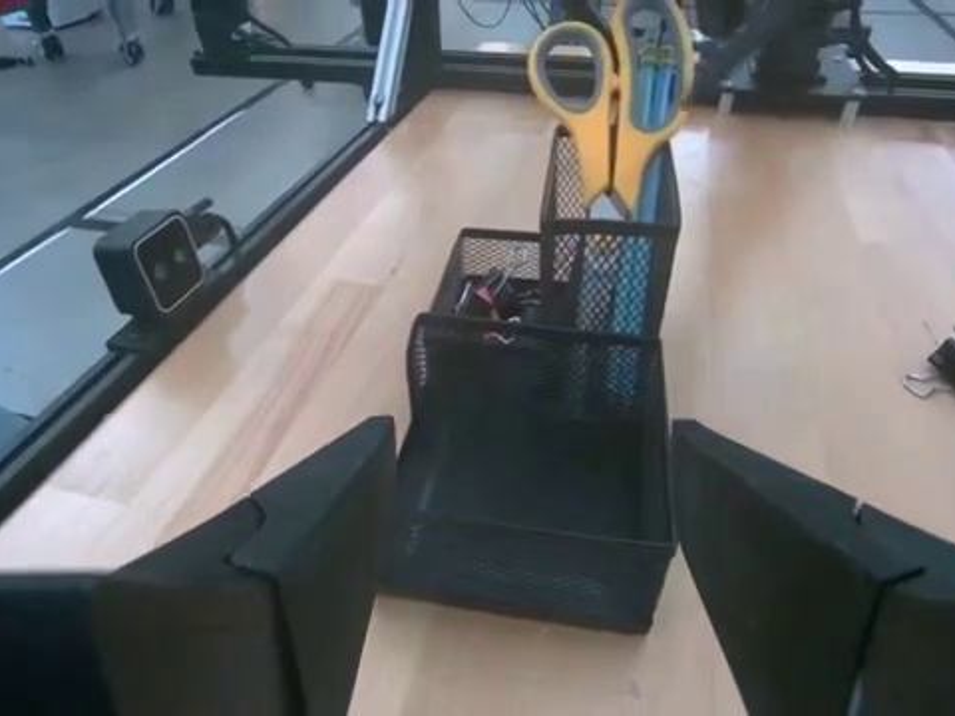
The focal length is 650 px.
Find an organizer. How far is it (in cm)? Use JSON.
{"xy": [550, 380], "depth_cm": 28.0}
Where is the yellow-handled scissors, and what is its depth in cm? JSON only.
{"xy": [613, 162], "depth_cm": 29.8}
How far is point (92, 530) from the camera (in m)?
0.26
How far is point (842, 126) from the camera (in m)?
0.56
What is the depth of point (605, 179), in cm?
29.5
